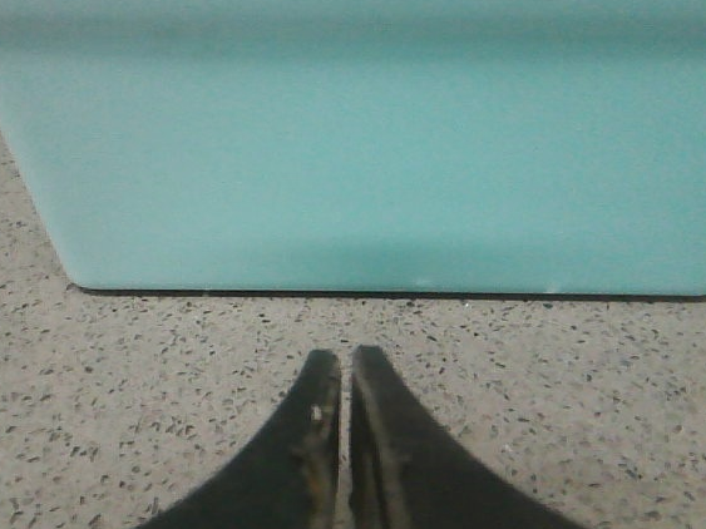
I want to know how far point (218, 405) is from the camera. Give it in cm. 17.2 cm
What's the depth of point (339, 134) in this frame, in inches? 6.5 in
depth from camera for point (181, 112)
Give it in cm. 16.1 cm
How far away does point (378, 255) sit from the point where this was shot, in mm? 194 mm
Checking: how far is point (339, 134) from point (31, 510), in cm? 11.9 cm
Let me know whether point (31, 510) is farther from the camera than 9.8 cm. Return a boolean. True
